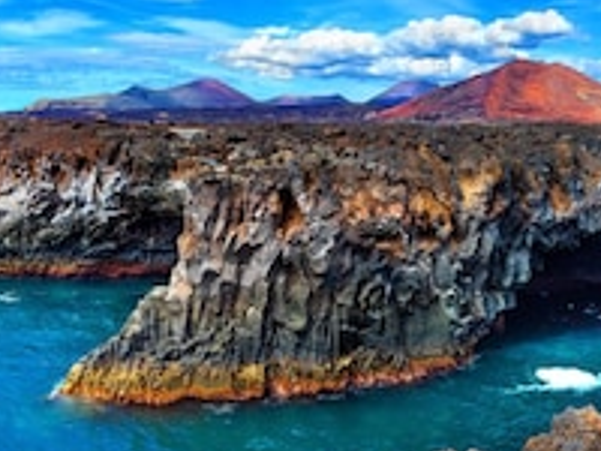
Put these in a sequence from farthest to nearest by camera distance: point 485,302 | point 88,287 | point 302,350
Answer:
point 88,287
point 485,302
point 302,350

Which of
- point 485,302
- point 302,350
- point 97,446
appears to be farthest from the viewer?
point 485,302

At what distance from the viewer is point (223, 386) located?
131 ft

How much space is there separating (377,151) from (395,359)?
11.9m

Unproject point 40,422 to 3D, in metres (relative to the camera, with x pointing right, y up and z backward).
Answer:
(-8.71, -6.66, -37.14)

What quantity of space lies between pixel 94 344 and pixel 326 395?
13141mm

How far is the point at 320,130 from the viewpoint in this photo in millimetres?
80610

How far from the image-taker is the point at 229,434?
36.8 meters

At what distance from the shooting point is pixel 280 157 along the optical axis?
183ft

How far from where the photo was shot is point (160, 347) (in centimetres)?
3947

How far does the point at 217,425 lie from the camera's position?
37512mm

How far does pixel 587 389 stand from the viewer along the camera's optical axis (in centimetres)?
4479

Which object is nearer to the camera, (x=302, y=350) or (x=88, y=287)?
(x=302, y=350)

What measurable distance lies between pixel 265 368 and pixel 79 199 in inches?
1234

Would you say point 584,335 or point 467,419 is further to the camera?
point 584,335

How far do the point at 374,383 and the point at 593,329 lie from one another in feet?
53.4

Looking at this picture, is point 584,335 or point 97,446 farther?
point 584,335

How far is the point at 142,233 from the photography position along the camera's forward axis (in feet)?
232

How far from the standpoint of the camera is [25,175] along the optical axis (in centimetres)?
7007

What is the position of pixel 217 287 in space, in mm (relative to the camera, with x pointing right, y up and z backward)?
(-2998, -2221, -40562)

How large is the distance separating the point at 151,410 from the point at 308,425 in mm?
5272

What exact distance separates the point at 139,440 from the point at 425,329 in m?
13.9

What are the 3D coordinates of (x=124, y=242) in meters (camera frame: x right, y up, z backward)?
(-11.05, -1.07, -70.14)
